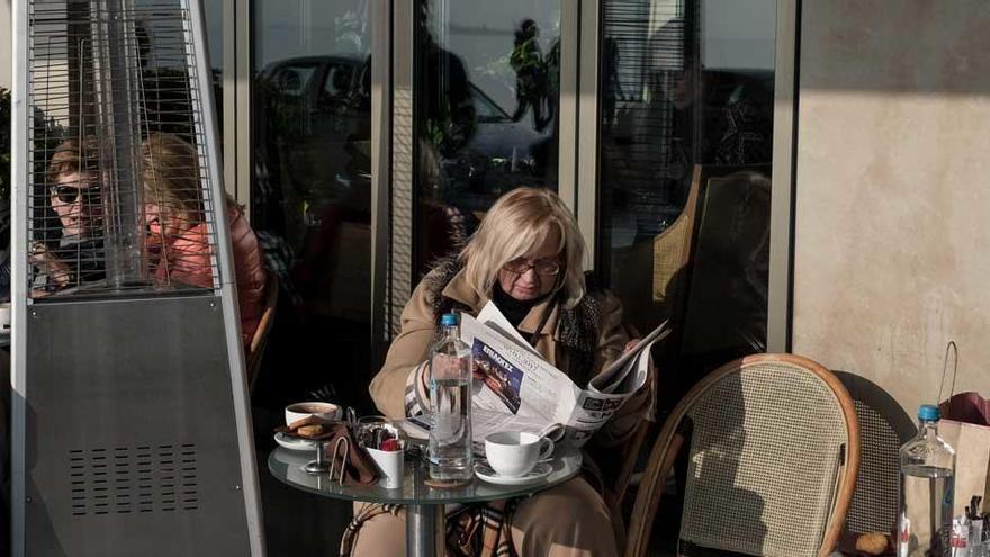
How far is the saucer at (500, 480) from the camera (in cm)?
285.4
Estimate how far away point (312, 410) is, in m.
3.207
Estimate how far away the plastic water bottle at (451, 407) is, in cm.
290.2
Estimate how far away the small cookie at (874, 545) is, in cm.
310.4
